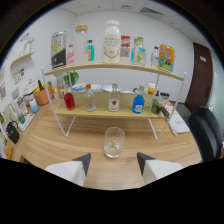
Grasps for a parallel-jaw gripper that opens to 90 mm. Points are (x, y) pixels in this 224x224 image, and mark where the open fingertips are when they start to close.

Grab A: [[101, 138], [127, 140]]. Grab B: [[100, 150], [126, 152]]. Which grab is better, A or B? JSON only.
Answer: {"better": "A", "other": "misses"}

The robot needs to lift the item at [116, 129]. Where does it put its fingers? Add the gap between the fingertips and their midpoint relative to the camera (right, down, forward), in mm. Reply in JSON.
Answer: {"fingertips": [[102, 138], [126, 140]], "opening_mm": 81, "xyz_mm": [8, 92, 282]}

